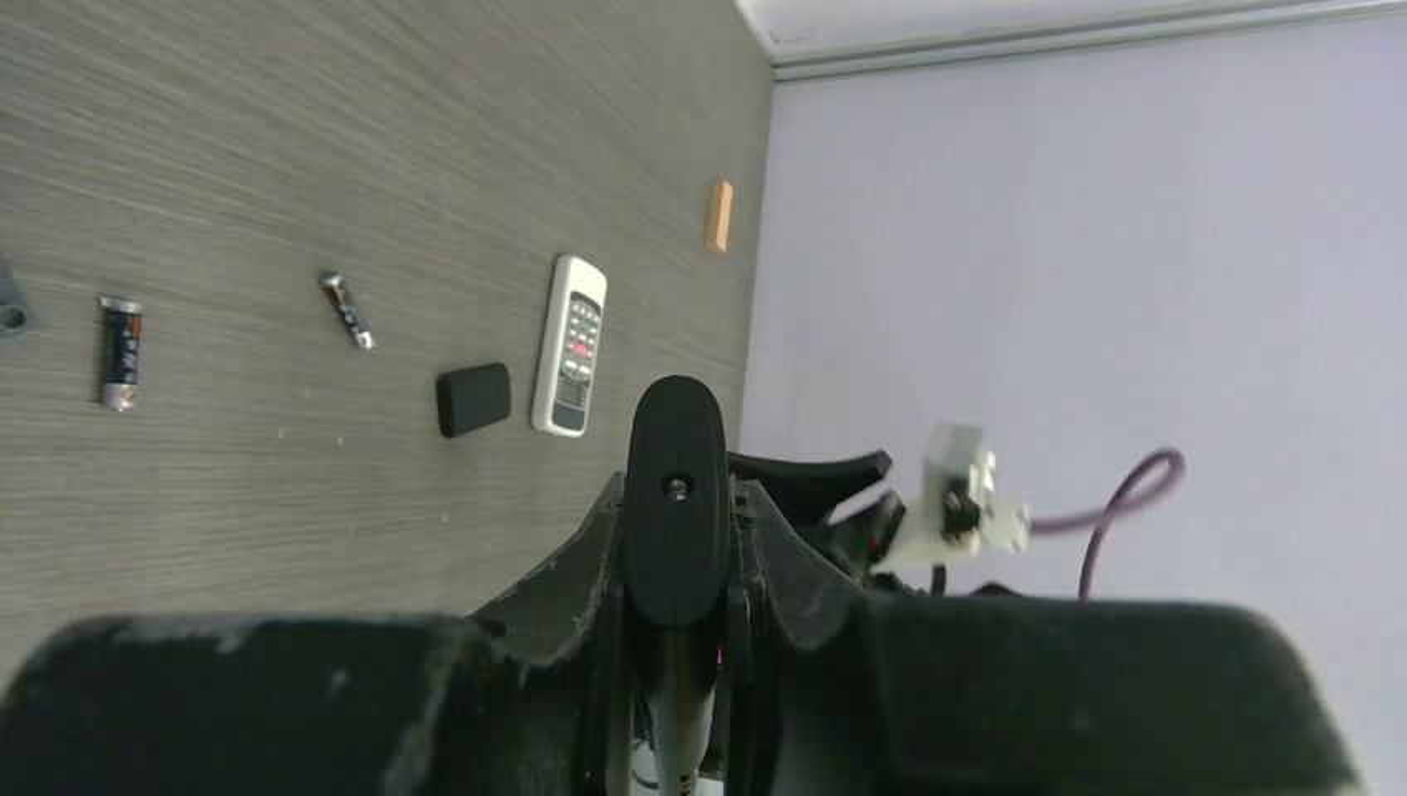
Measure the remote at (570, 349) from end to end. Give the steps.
Real size ≈ 13.4 cm
Edges: (557, 435), (584, 261)
Size in pixels = √((584 − 557)² + (435 − 261)²) = 176 px
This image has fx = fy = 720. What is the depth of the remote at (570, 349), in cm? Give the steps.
Depth = focal length × real size / size in pixels = 720 × 13.4 / 176 = 54.8 cm
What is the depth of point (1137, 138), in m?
0.811
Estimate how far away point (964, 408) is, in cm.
85.4
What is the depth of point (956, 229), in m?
0.879
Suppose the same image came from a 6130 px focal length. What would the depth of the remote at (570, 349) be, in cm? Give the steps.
Depth = focal length × real size / size in pixels = 6130 × 13.4 / 176 = 466.7 cm
